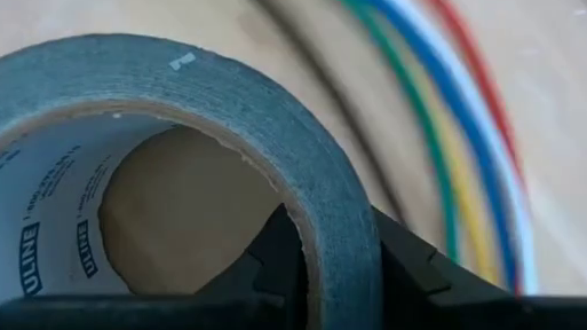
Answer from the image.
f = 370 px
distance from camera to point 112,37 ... 6.6cm
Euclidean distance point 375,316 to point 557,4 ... 16.5cm
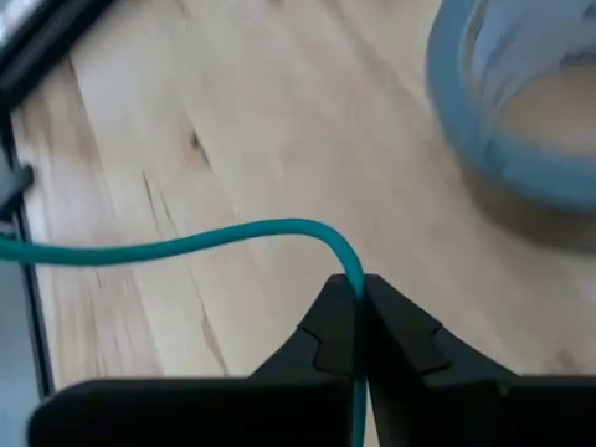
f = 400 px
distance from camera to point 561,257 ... 15.8cm
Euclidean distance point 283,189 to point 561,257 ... 14.5cm
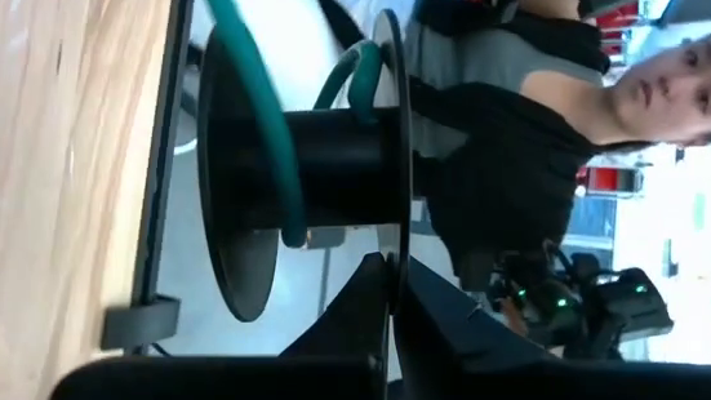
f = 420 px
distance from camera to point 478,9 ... 70.6cm
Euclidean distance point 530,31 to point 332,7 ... 32.3cm
